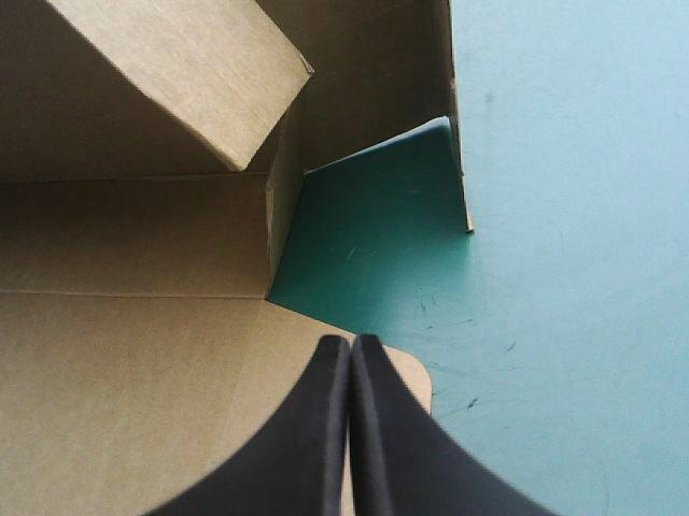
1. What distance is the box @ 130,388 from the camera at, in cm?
Approx. 28.6 cm.
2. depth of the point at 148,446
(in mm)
Approx. 264 mm.
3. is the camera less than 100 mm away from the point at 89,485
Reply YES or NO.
NO.
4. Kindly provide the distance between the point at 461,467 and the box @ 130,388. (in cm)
Approx. 25.6 cm.
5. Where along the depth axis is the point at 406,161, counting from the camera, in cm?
Approx. 34.4 cm.
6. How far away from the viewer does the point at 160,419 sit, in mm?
Approx. 271 mm.
